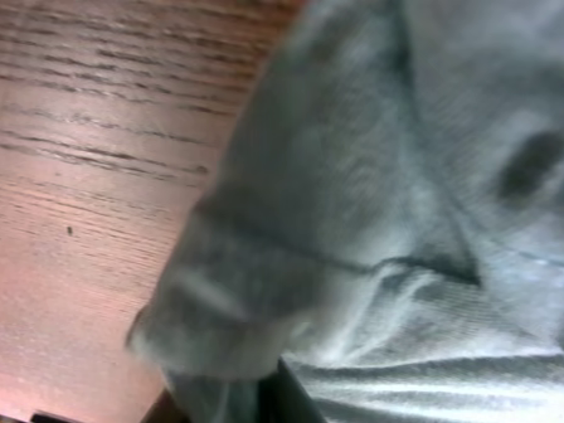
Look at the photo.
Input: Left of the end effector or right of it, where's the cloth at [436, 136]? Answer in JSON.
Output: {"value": "right"}
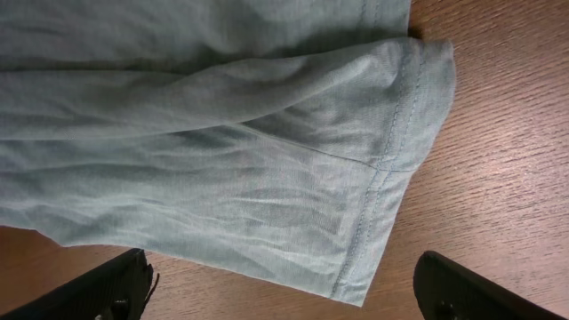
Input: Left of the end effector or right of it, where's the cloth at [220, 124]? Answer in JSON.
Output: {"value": "left"}
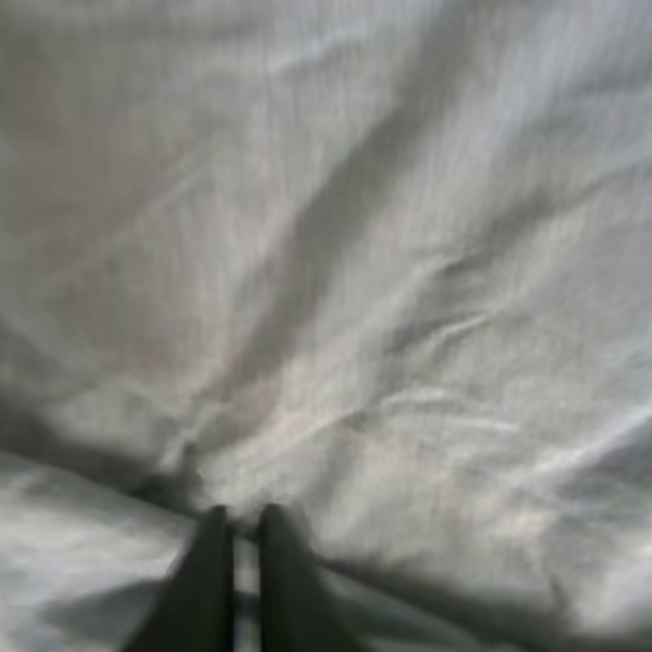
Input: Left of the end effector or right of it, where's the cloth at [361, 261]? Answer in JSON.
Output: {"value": "right"}
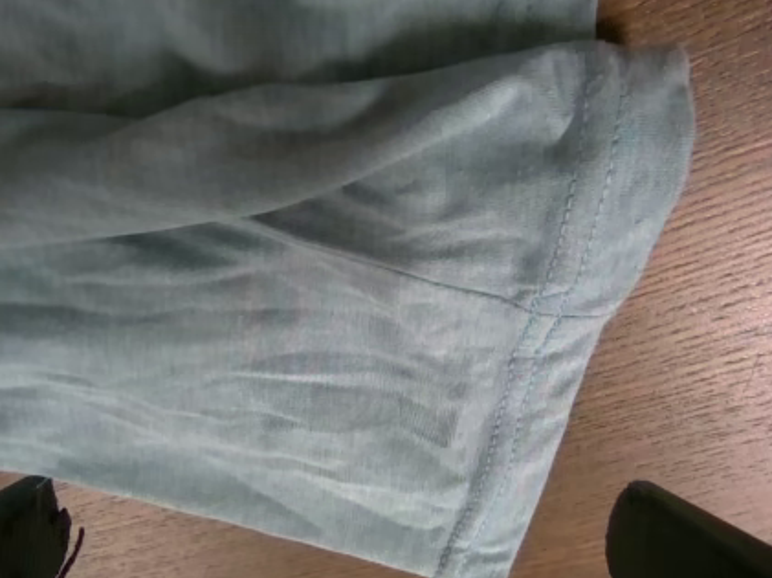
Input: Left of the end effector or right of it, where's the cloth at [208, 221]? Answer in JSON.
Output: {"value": "left"}
